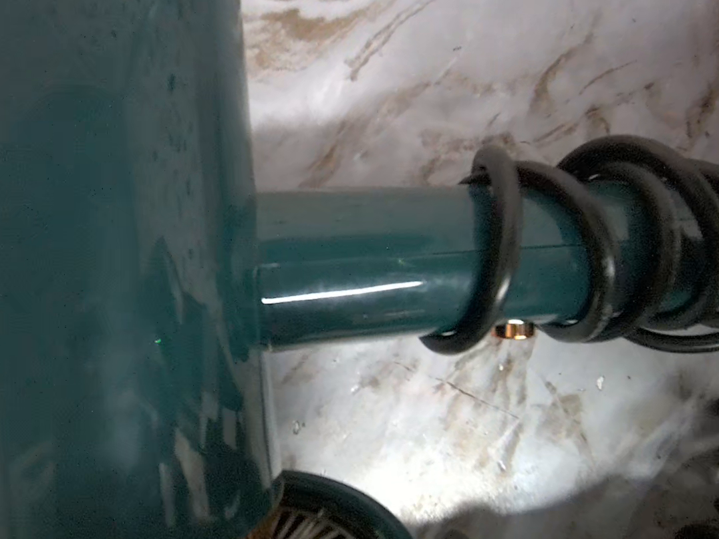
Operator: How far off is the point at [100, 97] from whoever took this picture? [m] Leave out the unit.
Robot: 0.065
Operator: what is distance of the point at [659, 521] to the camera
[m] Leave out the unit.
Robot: 0.177
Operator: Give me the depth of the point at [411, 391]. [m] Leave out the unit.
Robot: 0.147
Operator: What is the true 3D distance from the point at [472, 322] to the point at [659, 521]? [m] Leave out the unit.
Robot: 0.127
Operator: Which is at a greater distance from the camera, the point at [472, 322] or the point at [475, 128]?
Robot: point at [475, 128]
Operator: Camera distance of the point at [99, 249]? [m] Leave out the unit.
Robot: 0.062
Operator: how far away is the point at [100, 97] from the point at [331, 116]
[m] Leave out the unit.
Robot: 0.085
